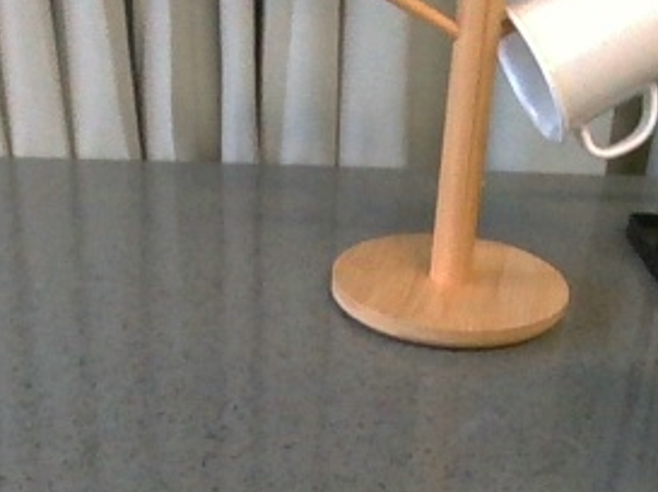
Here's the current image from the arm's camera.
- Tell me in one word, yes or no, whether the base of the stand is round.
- Yes
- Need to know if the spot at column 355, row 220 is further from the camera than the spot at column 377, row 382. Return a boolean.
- true
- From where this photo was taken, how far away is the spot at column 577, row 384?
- 454mm
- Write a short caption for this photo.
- Wooden mug stand on a grey countertop
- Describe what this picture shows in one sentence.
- A wooden stand with a round base sits on a speckled grey surface, with a white mug hanging from it and pale curtains behind.
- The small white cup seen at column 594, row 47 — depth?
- 459mm
